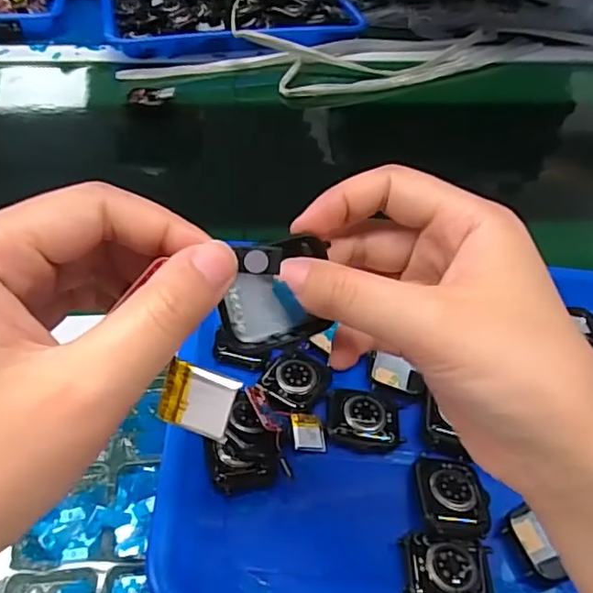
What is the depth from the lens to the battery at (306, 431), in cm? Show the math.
Edge pixels: (308, 414), (308, 452)
Actual size across the view ≈ 2.1 cm
Size in pixels = 452 - 414 = 38 px
Focal length ≈ 580 px
Distance from the camera = focal length × actual size / size in pixels = 580 × 2.1 / 38 = 32.1 cm
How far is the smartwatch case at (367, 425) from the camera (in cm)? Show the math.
Edge pixels: (326, 421), (399, 421)
Actual size across the view ≈ 4.2 cm
Size in pixels = 399 - 326 = 73 px
Distance from the camera = focal length × actual size / size in pixels = 580 × 4.2 / 73 = 33.4 cm
